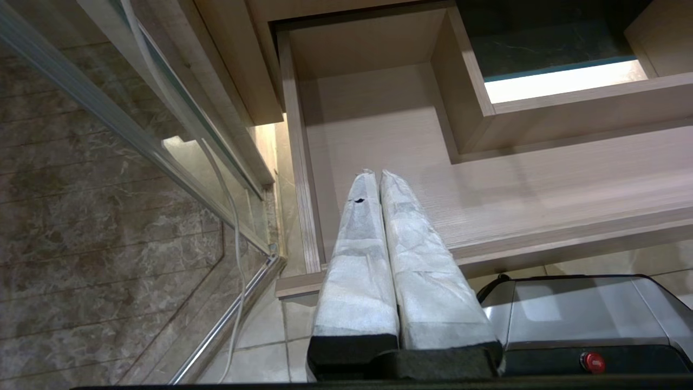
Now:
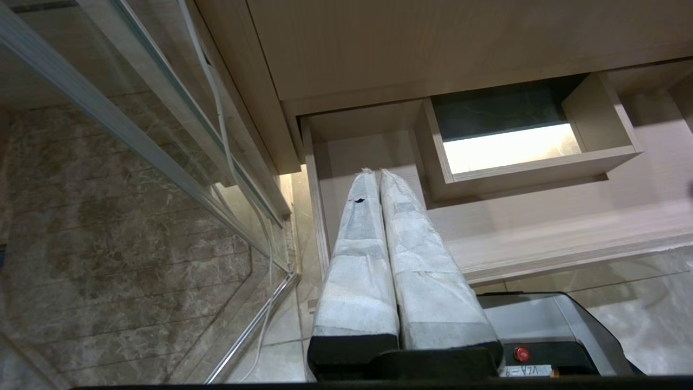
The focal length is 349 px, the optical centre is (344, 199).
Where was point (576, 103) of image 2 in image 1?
[647, 25]
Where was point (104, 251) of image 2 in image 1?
[39, 230]
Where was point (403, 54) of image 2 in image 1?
out of view
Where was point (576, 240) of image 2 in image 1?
[655, 205]
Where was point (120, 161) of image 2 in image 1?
[66, 122]
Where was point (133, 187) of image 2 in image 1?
[81, 154]
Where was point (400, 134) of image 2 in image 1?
[414, 70]
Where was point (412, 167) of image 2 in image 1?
[430, 109]
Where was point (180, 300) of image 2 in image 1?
[131, 291]
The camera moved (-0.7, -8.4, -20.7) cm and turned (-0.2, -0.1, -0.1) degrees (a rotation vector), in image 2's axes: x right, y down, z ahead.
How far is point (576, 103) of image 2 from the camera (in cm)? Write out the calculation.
In image 1: (647, 25)
Lens distortion: too large to triangulate
Depth by eye ≈ 80.4 cm
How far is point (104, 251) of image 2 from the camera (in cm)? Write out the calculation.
In image 1: (39, 230)
Lens distortion: small
Without the rotation = (39, 230) rotated by (0.2, 0.1, 0.1) degrees = (40, 228)
Parallax in x = 40 - 104 = -64 px
Pixels from centre = 40 - 344 = -304 px
Depth = (focal length * move right - pixels from centre * move ahead) / parallax = (349 * (-0.7) - (-304) * (-20.7)) / (-64) = (-244.3 - 6292.8) / (-64) = -6537.1 / (-64) = 102.1 cm
